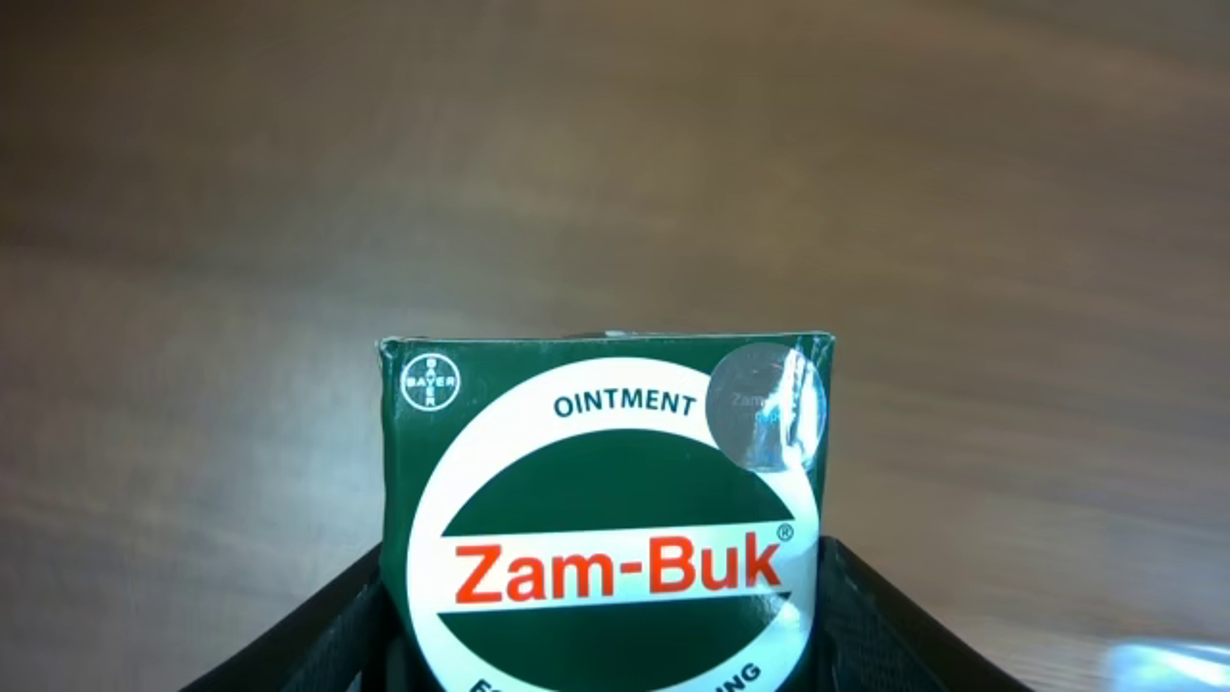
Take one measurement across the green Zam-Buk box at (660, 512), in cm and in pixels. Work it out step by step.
Real size: about 5.8 cm
Opposite edges: (384, 515), (819, 511)
Size in pixels = sqrt((819 - 384)^2 + (515 - 511)^2) = 435 px
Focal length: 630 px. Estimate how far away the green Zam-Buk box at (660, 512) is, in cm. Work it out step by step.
Distance from the camera = focal length * real size / size in pixels = 630 * 5.8 / 435 = 8.4 cm
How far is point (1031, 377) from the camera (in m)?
0.295
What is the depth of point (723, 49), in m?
0.352
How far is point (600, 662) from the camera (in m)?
0.081
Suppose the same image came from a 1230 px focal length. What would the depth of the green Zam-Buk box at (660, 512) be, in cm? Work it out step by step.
Distance from the camera = focal length * real size / size in pixels = 1230 * 5.8 / 435 = 16.4 cm
